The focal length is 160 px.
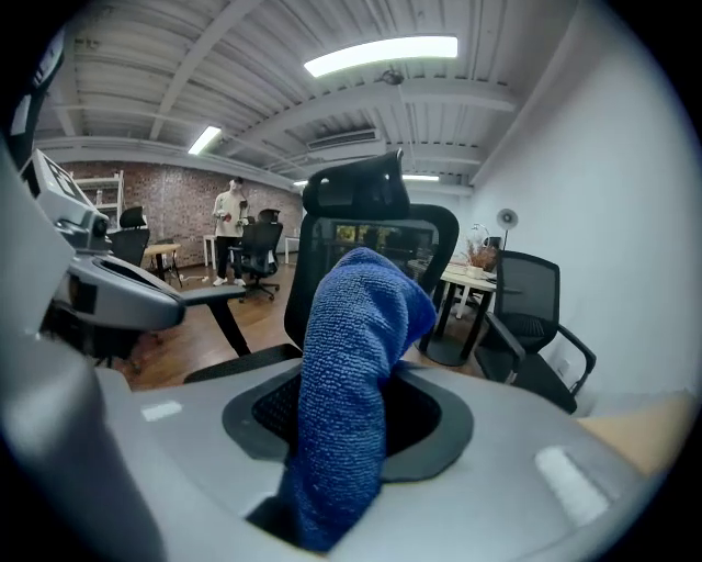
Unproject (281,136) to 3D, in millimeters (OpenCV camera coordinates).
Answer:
(-1377, -2939, 2711)

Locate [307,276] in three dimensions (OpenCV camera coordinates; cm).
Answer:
(-13.5, -0.3, 55.4)

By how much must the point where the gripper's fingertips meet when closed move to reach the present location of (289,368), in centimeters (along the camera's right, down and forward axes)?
(-2.7, 0.0, -2.1)

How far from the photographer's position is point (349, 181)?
416 mm

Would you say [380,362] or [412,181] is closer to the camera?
[380,362]

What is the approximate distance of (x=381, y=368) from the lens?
0.069m

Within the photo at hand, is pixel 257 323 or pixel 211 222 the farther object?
pixel 211 222

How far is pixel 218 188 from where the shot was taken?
3.274m

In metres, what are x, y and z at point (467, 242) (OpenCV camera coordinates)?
(0.865, -0.251, 1.021)

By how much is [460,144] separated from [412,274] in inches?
152.41

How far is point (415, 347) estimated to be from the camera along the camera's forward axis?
4.566 feet

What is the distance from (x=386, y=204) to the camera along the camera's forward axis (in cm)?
33.9

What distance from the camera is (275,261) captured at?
212.8 cm

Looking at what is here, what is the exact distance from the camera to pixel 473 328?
1.171 m

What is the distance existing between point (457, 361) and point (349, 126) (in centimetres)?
385.1

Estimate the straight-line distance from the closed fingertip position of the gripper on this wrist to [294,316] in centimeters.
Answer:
51.0

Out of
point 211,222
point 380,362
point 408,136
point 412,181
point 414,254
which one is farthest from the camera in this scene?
point 412,181

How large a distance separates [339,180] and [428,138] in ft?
11.624

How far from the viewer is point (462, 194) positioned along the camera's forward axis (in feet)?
11.589

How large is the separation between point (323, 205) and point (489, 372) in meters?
0.972

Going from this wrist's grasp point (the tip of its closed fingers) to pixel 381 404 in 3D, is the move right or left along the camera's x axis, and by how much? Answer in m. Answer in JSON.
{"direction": "right", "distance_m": 0.023}

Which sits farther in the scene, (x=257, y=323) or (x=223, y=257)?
(x=223, y=257)

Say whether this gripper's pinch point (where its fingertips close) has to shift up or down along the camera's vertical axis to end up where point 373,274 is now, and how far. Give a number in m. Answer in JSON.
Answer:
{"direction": "up", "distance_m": 0.054}

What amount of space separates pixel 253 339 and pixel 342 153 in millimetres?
3602

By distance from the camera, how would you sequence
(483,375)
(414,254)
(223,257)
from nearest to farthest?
(414,254)
(483,375)
(223,257)

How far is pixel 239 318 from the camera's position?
5.091ft

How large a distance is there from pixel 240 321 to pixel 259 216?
3.909 ft
